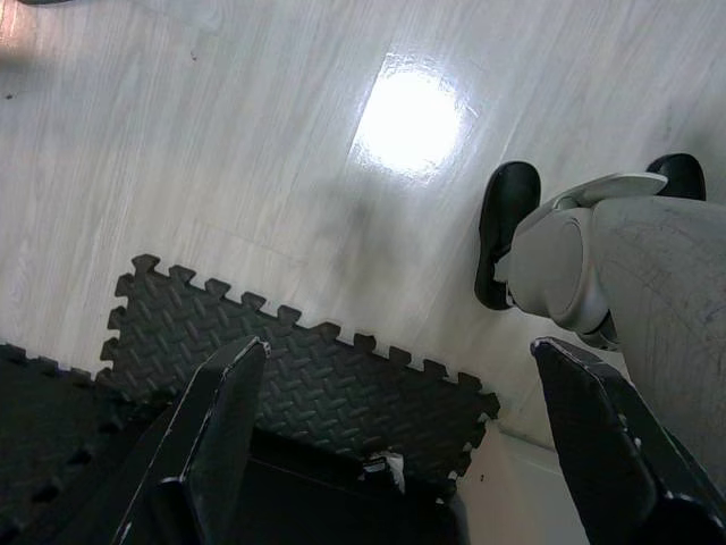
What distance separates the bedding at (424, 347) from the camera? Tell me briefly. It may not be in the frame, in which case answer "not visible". not visible
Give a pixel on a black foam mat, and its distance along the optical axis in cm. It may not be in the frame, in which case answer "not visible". (285, 387), 65 centimeters
